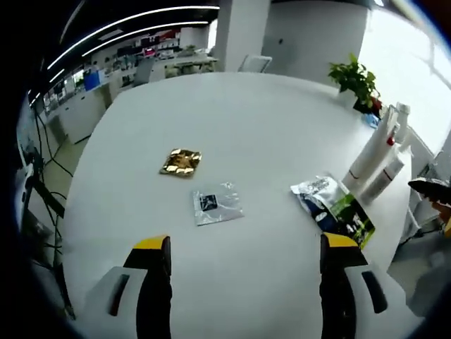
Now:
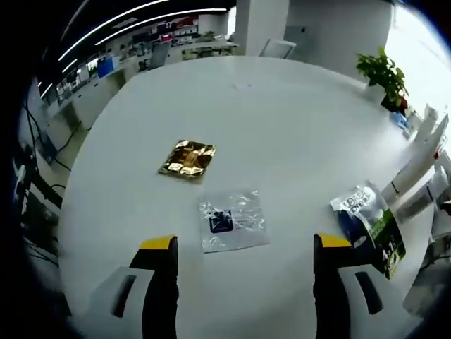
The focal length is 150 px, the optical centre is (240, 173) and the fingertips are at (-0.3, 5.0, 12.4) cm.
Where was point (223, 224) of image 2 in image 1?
[210, 204]
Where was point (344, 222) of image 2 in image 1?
[304, 202]
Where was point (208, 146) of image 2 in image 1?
[196, 153]
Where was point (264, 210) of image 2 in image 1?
[240, 195]
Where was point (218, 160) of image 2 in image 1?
[205, 162]
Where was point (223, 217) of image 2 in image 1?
[210, 199]
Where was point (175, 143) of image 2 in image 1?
[169, 151]
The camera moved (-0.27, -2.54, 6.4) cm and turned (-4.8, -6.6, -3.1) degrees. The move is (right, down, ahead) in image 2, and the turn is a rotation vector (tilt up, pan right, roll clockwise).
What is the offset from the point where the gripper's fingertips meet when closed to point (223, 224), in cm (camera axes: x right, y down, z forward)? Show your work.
Match in image 1: (210, 204)
Lens distortion: small
Without the rotation = (210, 204) rotated by (4.8, 6.6, 3.1) degrees = (227, 190)
Disparity in y = 190 - 224 = -34 px
Pixels from centre = 190 - 173 = 17 px
Depth = (focal length * move down - pixels from centre * move ahead) / disparity = (150 * (-2.54) - 17 * 6.4) / (-34) = (-381 - 108.8) / (-34) = -489.8 / (-34) = 14.4 cm
Right of the camera ≈ -1.7 cm
Down from the camera ≈ 5.1 cm
Offset = (right, down, depth) - fingertips = (-1.7, 5.1, 14.4) - (-0.3, 5.0, 12.4) = (-1.4, 0.1, 2.0) cm
If I closed now, would that point be between the fingertips? no
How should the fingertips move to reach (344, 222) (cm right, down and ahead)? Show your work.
Match in image 1: (304, 202)
Lens distortion: too large to triangulate
Estimated depth ≈ 14.0 cm
Right of the camera ≈ 12.4 cm
Down from the camera ≈ 5.8 cm
Offset = (right, down, depth) - fingertips = (12.4, 5.8, 14.0) - (-0.3, 5.0, 12.4) = (12.7, 0.8, 1.6) cm
If I closed now, would that point be between the fingertips? no
